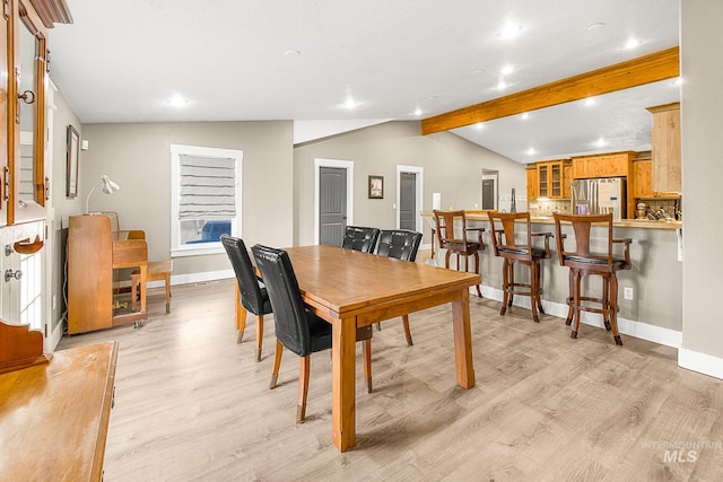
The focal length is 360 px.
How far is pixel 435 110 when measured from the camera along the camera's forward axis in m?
6.15

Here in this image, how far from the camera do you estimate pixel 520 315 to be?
3.76m

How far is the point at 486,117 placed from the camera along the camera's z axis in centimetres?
594

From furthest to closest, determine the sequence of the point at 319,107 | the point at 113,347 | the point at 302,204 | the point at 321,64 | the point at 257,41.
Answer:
the point at 302,204, the point at 319,107, the point at 321,64, the point at 257,41, the point at 113,347

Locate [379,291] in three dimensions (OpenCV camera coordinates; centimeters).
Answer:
(9, 27, 190)

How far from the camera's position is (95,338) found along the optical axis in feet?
10.4

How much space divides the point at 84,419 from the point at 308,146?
6.35 meters

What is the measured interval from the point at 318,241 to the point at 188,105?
3.42 meters

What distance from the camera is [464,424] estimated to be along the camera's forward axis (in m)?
1.91

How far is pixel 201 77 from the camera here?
3.23 meters

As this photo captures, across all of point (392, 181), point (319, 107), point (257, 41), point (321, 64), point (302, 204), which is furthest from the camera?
point (392, 181)

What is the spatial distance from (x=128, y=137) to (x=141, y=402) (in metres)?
3.88

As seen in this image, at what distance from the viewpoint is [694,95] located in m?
2.46

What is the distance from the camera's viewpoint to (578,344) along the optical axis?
2980mm

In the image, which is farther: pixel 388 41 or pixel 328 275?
pixel 388 41

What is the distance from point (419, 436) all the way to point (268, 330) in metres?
1.94

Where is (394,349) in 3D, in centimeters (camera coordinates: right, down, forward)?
(27, 88, 292)

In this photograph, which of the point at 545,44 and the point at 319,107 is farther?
the point at 319,107

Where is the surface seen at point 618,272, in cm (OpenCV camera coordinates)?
(236, 29, 332)

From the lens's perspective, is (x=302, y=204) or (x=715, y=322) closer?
(x=715, y=322)

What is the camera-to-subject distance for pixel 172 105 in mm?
4043

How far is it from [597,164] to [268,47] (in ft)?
24.4

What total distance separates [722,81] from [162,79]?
418 cm
